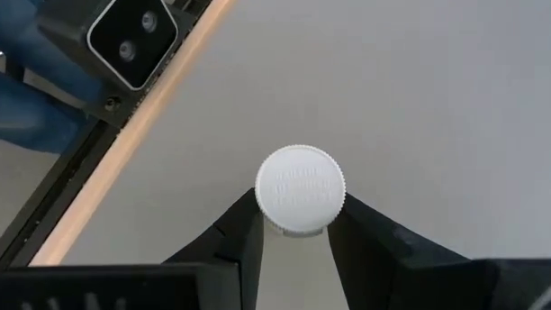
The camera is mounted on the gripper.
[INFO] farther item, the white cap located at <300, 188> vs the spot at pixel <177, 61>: the spot at pixel <177, 61>
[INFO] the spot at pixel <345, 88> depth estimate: 6.5 inches
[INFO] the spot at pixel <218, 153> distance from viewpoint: 6.0 inches
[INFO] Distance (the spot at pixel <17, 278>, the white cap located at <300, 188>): 2.5 inches
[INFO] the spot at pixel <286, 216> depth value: 3.3 inches
